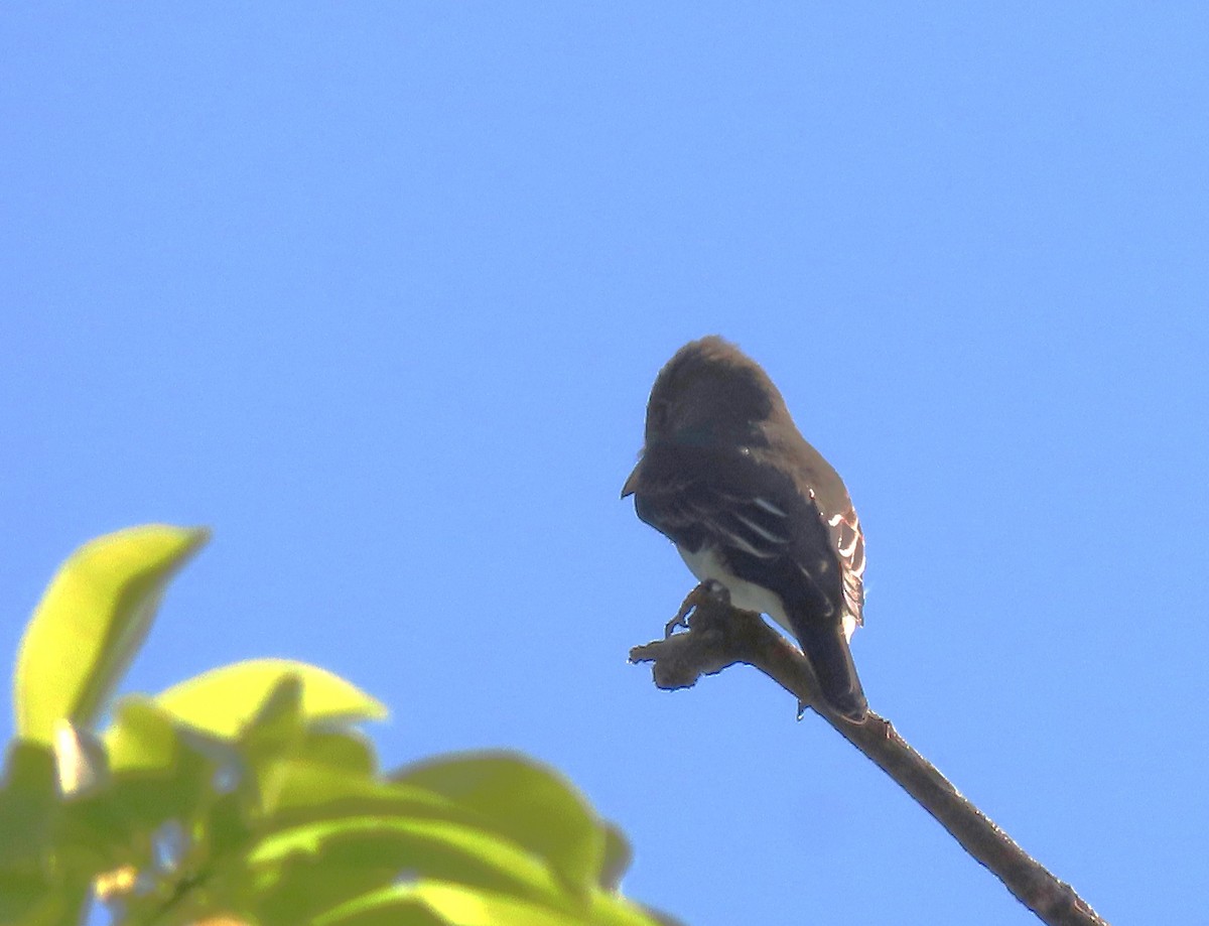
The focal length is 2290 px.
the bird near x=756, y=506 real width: 5cm.
